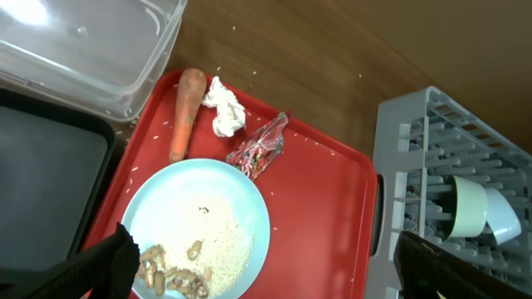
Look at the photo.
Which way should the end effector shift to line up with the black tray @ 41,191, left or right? Left
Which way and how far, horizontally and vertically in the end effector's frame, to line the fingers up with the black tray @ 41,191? 0.236 m to the left and 0.090 m down
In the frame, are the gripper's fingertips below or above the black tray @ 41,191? Below
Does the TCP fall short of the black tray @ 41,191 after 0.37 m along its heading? No
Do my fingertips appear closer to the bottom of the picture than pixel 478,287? No
